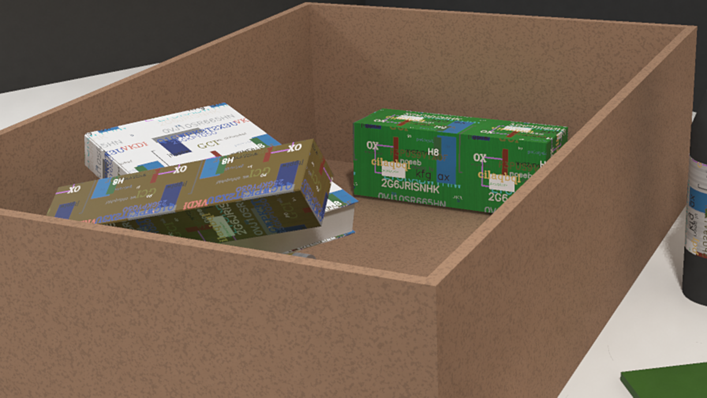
dist the box seen at (448, 157) to pixel (12, 112) - 26 inches
pixel (318, 249) range from camera - 43 inches
more distant of pixel (649, 104) / the box seen at (448, 157) - the box seen at (448, 157)
deeper object, pixel (542, 382) vs pixel (202, 5) - pixel (202, 5)
